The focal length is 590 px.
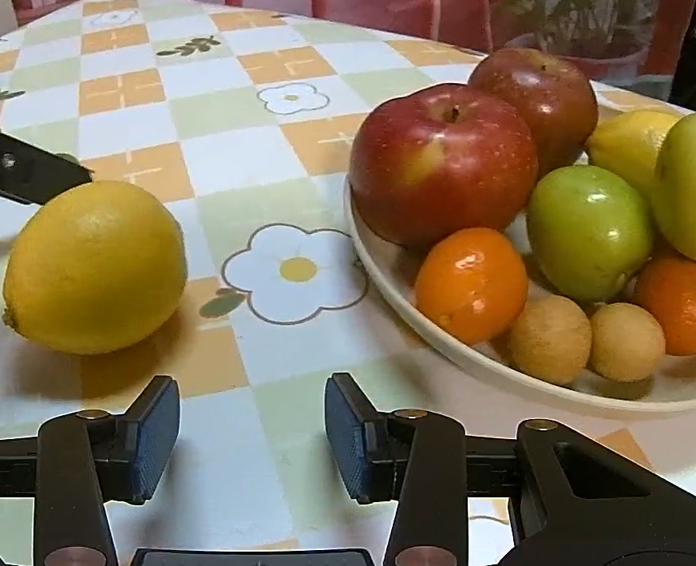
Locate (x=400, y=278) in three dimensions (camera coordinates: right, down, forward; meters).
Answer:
(0.018, -0.002, 0.200)

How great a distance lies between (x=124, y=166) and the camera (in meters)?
0.280

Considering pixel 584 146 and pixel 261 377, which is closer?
pixel 261 377

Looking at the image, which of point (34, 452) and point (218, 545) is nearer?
point (34, 452)

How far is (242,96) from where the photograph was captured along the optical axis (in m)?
0.336

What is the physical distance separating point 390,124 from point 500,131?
3.8 centimetres

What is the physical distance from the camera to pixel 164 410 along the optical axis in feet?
0.389

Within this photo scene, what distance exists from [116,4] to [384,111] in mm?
423

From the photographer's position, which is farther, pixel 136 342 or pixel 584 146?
pixel 584 146

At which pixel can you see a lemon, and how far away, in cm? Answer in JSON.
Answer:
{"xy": [93, 265], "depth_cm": 16.3}

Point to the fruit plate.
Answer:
(678,393)

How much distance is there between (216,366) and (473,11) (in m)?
0.871

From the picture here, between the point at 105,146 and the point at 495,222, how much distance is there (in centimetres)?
20.9

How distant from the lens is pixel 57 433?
0.279ft

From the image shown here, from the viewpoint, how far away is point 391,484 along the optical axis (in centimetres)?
10.0

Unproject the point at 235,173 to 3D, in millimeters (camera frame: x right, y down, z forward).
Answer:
(-53, -52, 276)

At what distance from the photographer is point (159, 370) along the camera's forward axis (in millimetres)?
191

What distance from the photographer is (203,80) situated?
354mm

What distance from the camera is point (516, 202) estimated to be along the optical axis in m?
0.201
